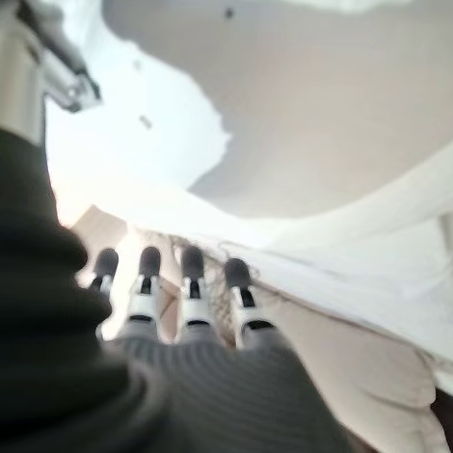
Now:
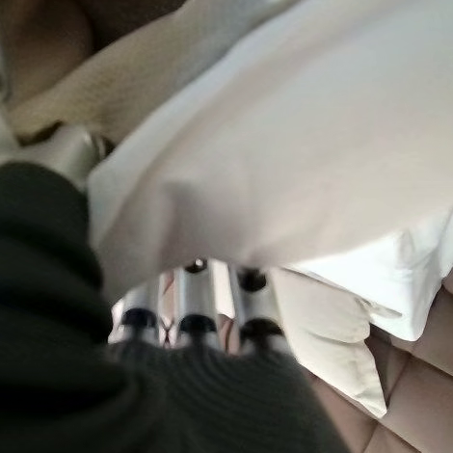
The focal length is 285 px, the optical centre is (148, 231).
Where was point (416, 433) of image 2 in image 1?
out of view
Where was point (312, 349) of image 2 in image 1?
[370, 415]
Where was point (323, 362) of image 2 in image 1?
[383, 432]
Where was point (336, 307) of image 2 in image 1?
[395, 362]
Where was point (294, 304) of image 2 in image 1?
[346, 358]
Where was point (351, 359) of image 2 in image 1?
[416, 427]
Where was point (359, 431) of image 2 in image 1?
out of view
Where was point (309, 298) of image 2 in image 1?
[364, 351]
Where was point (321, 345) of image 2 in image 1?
[380, 410]
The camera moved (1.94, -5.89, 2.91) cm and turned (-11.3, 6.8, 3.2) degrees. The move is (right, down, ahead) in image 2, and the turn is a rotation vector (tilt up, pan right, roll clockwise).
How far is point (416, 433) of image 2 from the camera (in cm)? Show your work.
Same point in image 1: out of view, so can't triangulate
Depth by eye ≈ 69.9 cm
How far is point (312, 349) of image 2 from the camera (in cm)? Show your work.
Same point in image 1: (370, 415)
Lens distortion: too large to triangulate
Depth by eye ≈ 81.8 cm
